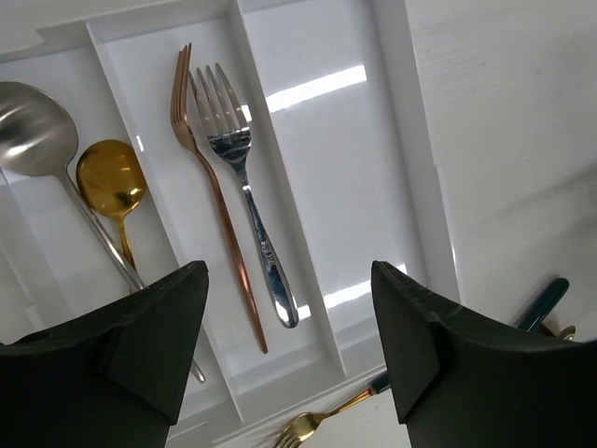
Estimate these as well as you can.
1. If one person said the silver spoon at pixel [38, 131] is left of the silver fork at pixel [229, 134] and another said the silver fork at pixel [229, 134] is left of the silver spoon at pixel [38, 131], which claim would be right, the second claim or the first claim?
The first claim
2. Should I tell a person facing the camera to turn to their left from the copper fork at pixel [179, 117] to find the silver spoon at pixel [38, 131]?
No
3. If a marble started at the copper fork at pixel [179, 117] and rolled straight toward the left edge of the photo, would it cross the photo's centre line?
No
